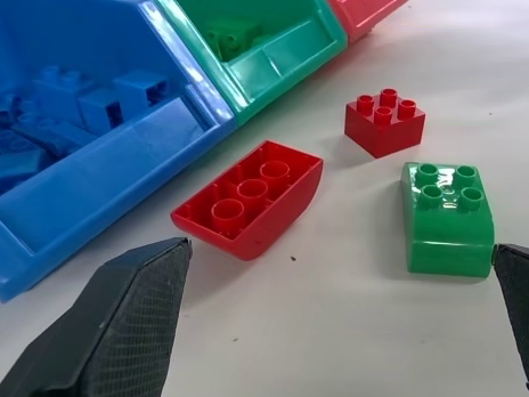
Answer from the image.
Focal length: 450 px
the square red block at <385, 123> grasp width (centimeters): 4.1
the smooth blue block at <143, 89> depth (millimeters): 192
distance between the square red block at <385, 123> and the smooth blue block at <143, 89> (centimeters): 11.7
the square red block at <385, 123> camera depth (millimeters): 230
